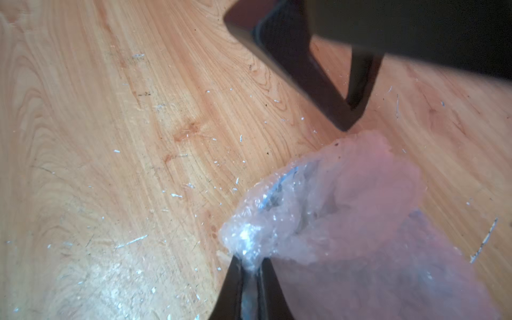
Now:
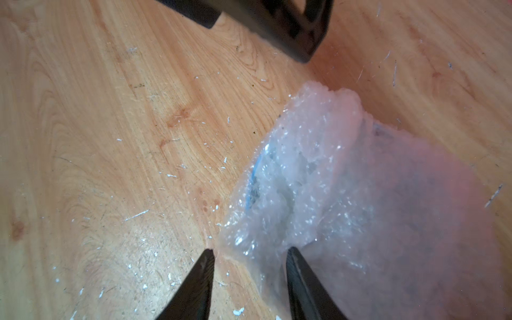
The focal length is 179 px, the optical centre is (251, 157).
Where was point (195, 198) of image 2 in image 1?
[203, 222]
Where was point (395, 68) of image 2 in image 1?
[397, 102]
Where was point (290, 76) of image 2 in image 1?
[303, 100]
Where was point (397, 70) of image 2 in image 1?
[399, 104]
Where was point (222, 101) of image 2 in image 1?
[234, 118]
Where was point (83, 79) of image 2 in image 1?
[79, 81]
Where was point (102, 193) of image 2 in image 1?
[91, 212]
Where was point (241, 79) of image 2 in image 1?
[254, 97]
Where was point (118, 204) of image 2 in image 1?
[109, 227]
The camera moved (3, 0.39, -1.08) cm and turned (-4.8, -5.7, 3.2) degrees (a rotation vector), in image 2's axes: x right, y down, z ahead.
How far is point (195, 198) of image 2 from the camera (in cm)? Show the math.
In image 1: (203, 222)
Lens distortion: small
Corrected for the turn = (203, 222) rotated by (4.8, 5.7, -3.2) degrees = (226, 206)
Parallax in x = 226 - 195 = 31 px
Pixels from centre = 226 - 251 = -25 px
Depth = (focal length * move right - pixels from centre * move ahead) / parallax = (179 * 3 - (-25) * (-1.08)) / 31 = (537 - 27) / 31 = 510 / 31 = 16.5 cm
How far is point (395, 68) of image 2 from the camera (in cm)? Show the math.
In image 1: (397, 102)
Lens distortion: small, but non-square pixels can throw off triangulation
Estimated depth: about 20.1 cm
